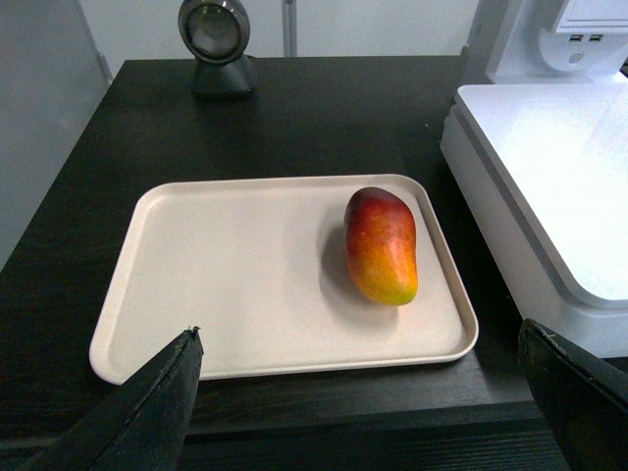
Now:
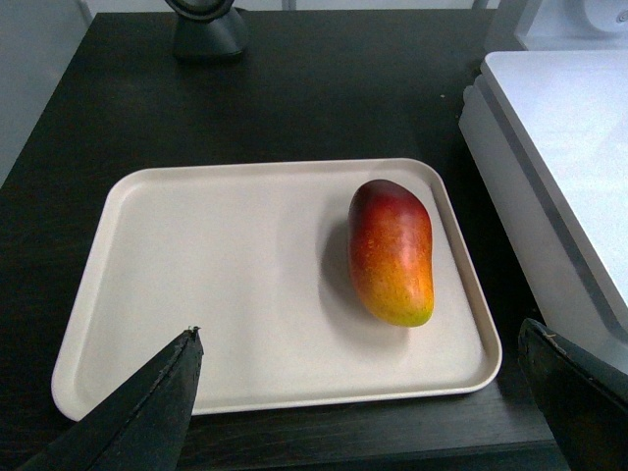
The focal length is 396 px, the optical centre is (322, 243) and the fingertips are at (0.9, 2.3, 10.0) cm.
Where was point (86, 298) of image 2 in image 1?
[118, 289]
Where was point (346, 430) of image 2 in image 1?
[344, 393]
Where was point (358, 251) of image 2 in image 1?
[352, 241]
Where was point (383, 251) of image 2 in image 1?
[373, 240]
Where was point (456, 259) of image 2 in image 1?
[438, 254]
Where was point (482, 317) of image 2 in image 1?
[460, 298]
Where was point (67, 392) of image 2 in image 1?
[102, 363]
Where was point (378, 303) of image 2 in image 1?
[369, 283]
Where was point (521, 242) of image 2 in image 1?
[494, 240]
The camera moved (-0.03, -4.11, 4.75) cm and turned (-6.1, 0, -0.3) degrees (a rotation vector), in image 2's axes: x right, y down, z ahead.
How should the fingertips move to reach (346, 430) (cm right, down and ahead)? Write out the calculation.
Same point in image 1: (344, 393)
Lens distortion: small
Without the rotation = (344, 393) rotated by (6.1, 0, 0.3) degrees = (343, 347)
Disparity in y = 347 - 430 = -83 px
Pixels from centre = 347 - 243 = 104 px
Depth = (focal length · move down - pixels from centre · move ahead) / disparity = (396 · (-4.11) - 104 · 4.75) / (-83) = (-1627.56 - 494) / (-83) = -2121.56 / (-83) = 25.6 cm
Right of the camera = (x - centre x) · depth / focal length = (346 - 322) · 25.6 / 396 = 1.6 cm
Down from the camera = (y - centre y) · depth / focal length = (430 - 243) · 25.6 / 396 = 12.1 cm
Offset = (right, down, depth) - fingertips = (1.6, 12.1, 25.6) - (0.9, 2.3, 10.0) = (0.7, 9.8, 15.6) cm
Between the fingers? no
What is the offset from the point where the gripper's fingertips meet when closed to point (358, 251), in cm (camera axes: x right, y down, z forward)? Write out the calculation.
Same point in image 1: (352, 241)
Lens distortion: small
Without the rotation = (352, 241) rotated by (6.1, 0, 0.3) degrees = (352, 199)
Disparity in y = 199 - 251 = -52 px
Pixels from centre = 199 - 243 = -44 px
Depth = (focal length · move down - pixels from centre · move ahead) / disparity = (396 · (-4.11) - (-44) · 4.75) / (-52) = (-1627.56 - (-209)) / (-52) = -1418.56 / (-52) = 27.3 cm
Right of the camera = (x - centre x) · depth / focal length = (358 - 322) · 27.3 / 396 = 2.5 cm
Down from the camera = (y - centre y) · depth / focal length = (251 - 243) · 27.3 / 396 = 0.6 cm
Offset = (right, down, depth) - fingertips = (2.5, 0.6, 27.3) - (0.9, 2.3, 10.0) = (1.6, -1.7, 17.3) cm
Between the fingers? no
